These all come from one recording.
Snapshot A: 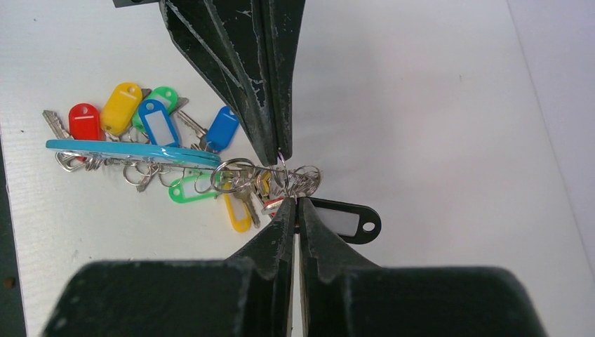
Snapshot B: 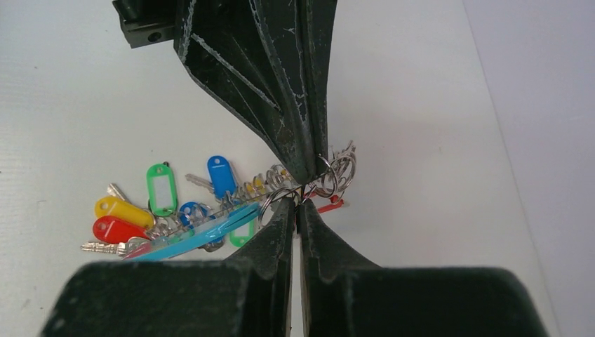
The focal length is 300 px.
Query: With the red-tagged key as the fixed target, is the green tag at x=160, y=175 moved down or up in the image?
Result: down
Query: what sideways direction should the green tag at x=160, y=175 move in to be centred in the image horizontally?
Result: right
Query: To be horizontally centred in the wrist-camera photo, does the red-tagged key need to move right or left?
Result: right
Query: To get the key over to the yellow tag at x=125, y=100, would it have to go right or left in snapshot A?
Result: left
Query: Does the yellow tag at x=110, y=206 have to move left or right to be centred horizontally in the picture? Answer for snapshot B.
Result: right
